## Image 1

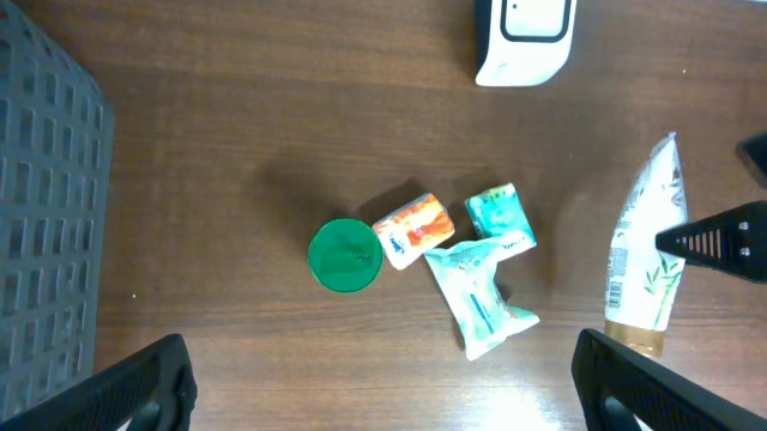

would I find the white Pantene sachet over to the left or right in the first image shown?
Right.
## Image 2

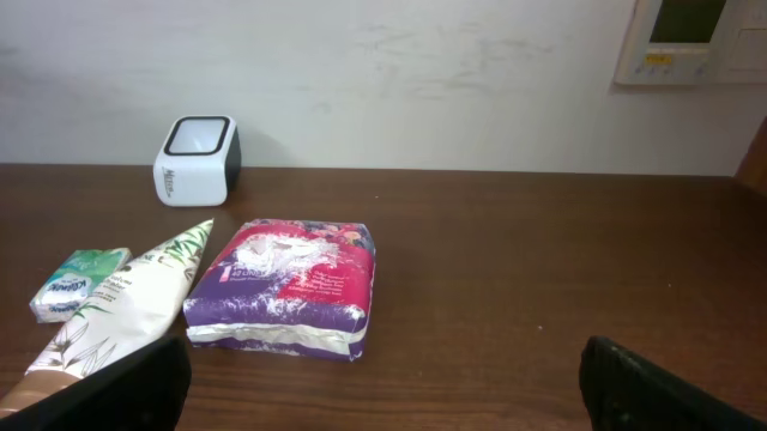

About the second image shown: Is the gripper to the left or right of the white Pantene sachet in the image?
Right.
